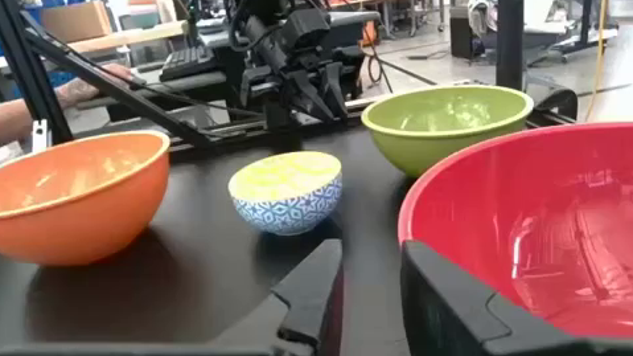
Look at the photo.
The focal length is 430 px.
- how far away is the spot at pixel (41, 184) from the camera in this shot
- about 51.9 cm
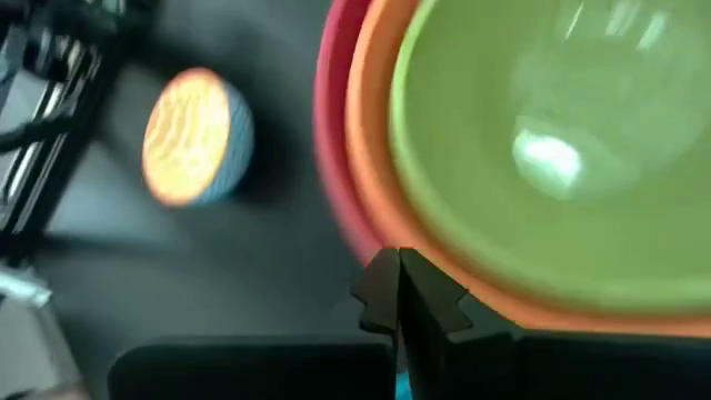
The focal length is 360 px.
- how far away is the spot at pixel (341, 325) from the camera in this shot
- about 6.1 cm
